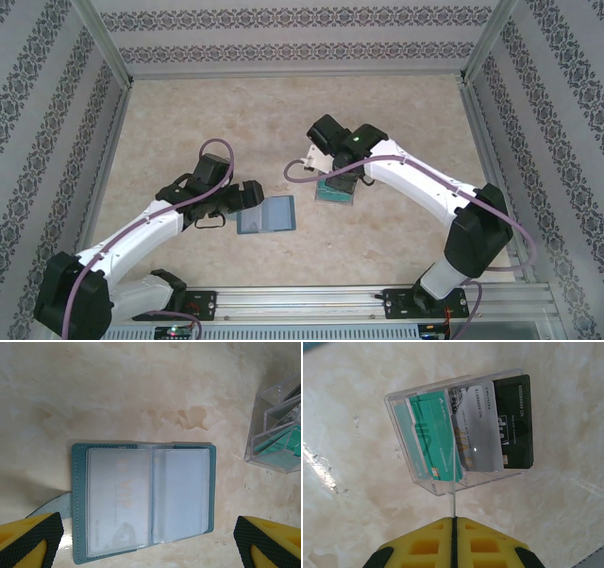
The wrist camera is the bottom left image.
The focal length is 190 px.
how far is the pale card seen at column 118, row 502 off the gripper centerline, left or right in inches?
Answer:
1.1 inches left
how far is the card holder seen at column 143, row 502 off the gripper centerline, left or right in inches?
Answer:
0.2 inches left
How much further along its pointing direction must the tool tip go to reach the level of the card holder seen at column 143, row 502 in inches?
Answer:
2.7 inches
